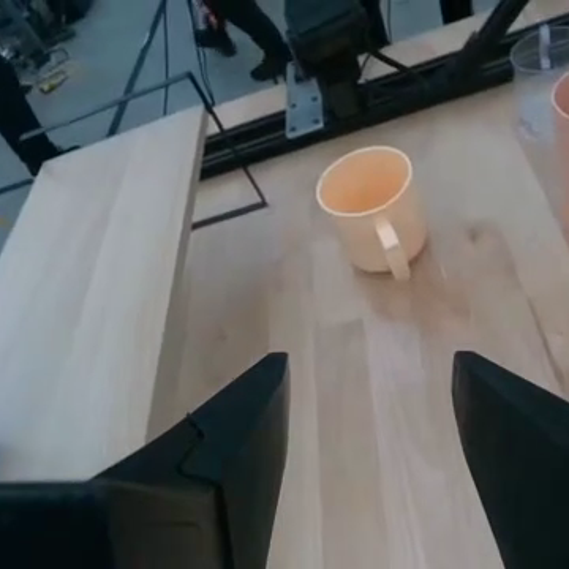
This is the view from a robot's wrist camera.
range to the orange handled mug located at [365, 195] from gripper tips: 395 millimeters
